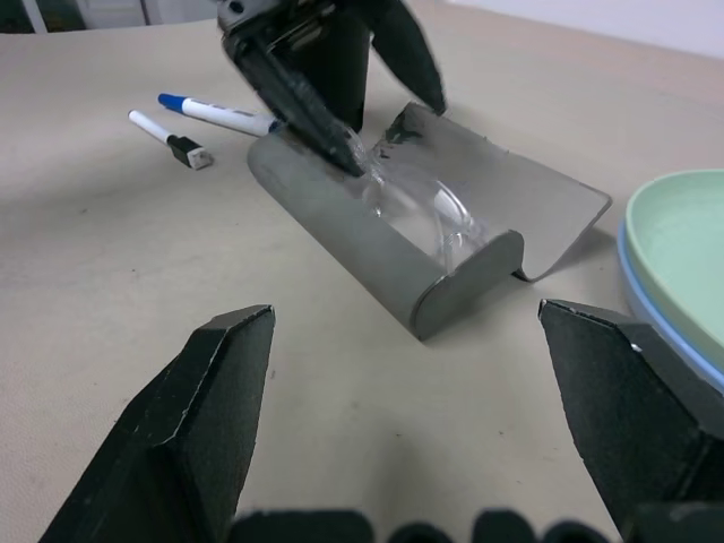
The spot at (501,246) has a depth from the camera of 16.9 centimeters.
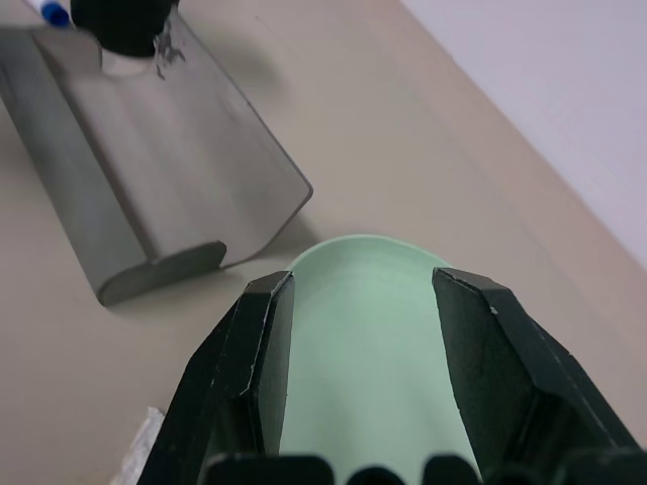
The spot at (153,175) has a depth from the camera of 21.7 centimeters.
